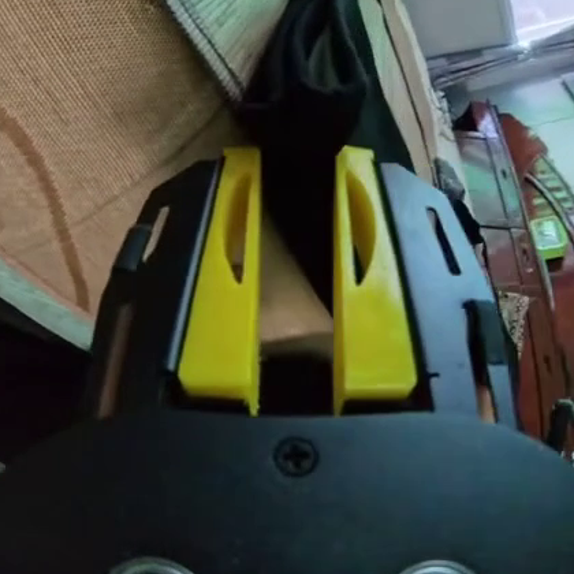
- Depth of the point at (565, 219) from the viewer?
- It's roughly 189.3 cm from the lens.
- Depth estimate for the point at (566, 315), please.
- Looks like 164.9 cm.
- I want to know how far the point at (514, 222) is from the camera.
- The camera is 185.0 cm from the point at (514, 222).
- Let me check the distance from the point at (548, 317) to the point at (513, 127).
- They're about 164.0 cm apart.
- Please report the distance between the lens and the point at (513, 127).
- Roughly 238.5 cm from the viewpoint.
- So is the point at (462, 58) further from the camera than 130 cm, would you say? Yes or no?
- Yes.
